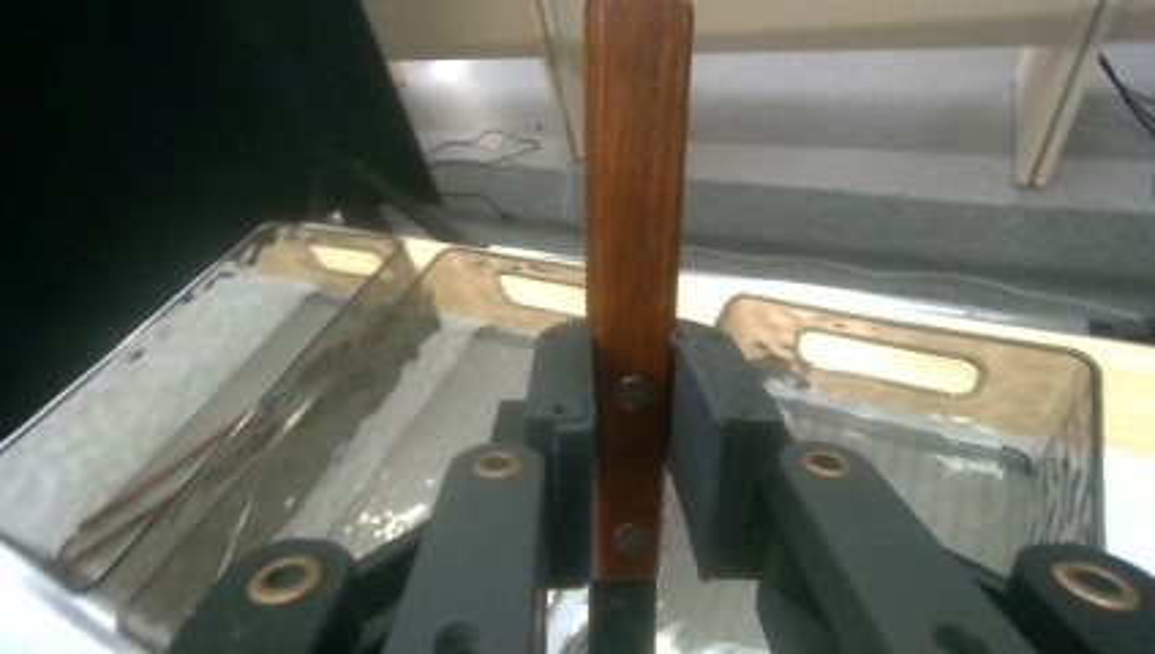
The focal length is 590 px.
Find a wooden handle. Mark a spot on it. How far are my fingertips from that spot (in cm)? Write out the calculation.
Where the fingertips would meet: at (623, 361), depth ≈ 11.2 cm
Wooden handle: at (638, 31), depth ≈ 7.4 cm
Forward = object depth − fingertip depth = 7.4 − 11.2 = -3.8 cm
Right of the fingertips ≈ -0.1 cm
Down from the fingertips ≈ -4.4 cm
Straight-line distance = √(forward² + right² + down²) = √((-3.8)² + (-0.1)² + (-4.4)²) = 5.8 cm
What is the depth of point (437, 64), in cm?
256.9
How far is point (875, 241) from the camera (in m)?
1.39
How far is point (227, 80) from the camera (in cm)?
121.3
